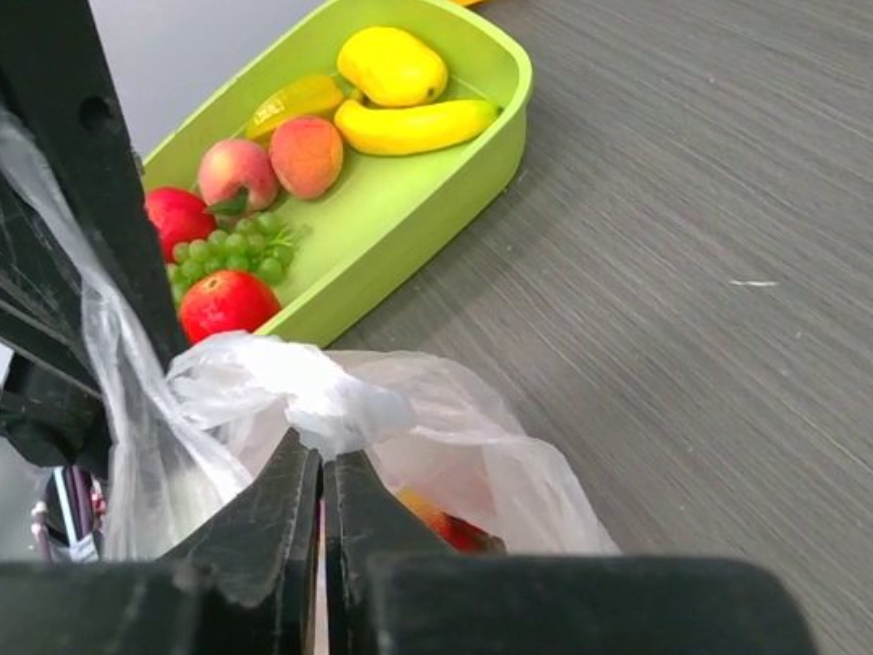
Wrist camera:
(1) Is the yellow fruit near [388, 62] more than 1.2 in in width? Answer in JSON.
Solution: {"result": true}
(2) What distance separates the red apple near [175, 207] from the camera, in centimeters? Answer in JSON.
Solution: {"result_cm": 61.4}
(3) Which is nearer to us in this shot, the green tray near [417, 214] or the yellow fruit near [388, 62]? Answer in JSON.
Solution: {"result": "green tray"}
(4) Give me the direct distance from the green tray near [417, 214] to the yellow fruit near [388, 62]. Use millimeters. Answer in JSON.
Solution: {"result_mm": 200}
